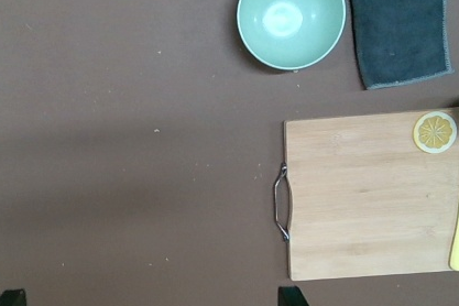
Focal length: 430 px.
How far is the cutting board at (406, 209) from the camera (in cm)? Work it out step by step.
Real size ≈ 23.6 cm
Opposite edges: (400, 112), (410, 272)
Size in pixels = √((410 − 400)² + (272 − 112)²) = 160 px
Depth = focal length × real size ÷ size in pixels = 430 × 23.6 ÷ 160 = 63.4 cm
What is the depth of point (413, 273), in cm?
62.1
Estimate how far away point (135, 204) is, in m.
0.620
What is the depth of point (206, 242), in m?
0.628
